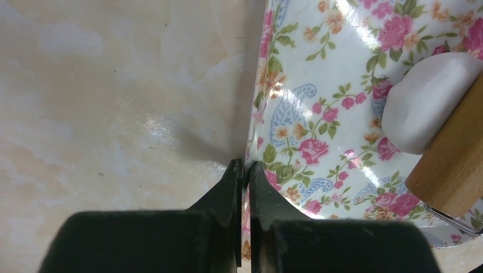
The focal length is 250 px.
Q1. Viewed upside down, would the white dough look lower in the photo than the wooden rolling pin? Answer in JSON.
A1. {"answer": "yes"}

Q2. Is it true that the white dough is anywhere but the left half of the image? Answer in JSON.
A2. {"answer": "yes"}

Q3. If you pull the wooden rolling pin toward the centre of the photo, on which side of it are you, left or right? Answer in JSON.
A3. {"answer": "left"}

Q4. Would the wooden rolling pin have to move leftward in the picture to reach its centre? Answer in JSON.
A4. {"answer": "yes"}

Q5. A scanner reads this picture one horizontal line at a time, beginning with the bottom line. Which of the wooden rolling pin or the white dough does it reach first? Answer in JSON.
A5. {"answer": "the wooden rolling pin"}

